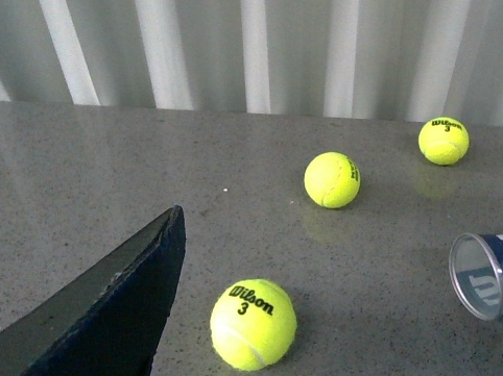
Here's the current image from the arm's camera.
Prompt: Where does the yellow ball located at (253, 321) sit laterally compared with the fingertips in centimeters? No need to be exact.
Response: 5 cm left.

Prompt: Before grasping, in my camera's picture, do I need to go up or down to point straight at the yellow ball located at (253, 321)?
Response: Down.

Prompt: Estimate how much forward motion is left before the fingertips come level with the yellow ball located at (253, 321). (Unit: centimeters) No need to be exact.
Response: Approx. 12 cm.

